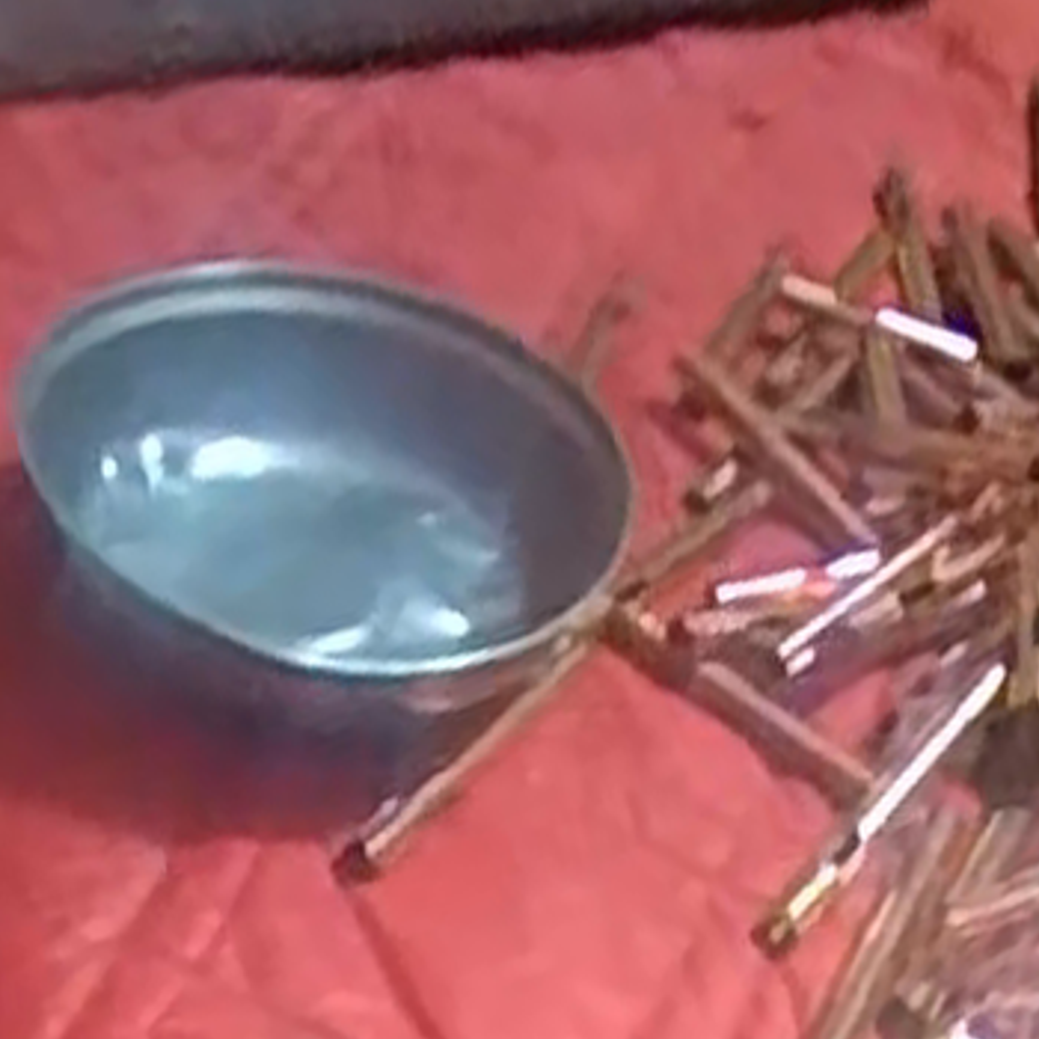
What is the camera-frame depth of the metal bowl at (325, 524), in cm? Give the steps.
Edges: (25, 478), (632, 478)
Physical span parallel to the image plane: about 14.3 cm
Apparent span = 632 - 25 = 607 px
Focal length: about 2360 px
Distance = focal length * physical span / apparent span = 2360 * 14.3 / 607 = 55.6 cm
